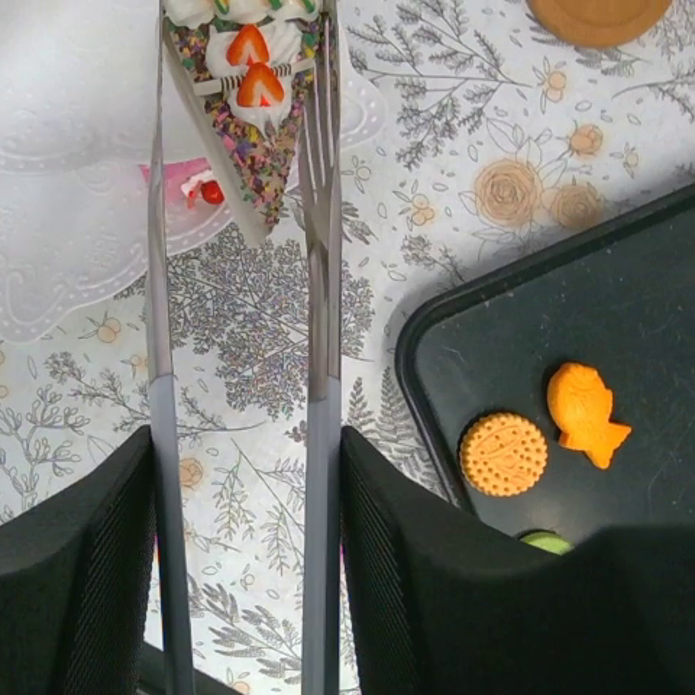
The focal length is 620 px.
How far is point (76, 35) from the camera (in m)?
0.226
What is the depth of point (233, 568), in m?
0.365
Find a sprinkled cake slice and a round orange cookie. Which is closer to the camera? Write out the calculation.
Sprinkled cake slice: at (243, 42), depth: about 14.0 cm
Round orange cookie: at (504, 452), depth: about 35.2 cm
Comparison: 14.0 < 35.2
Closer: sprinkled cake slice
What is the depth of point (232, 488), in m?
0.364
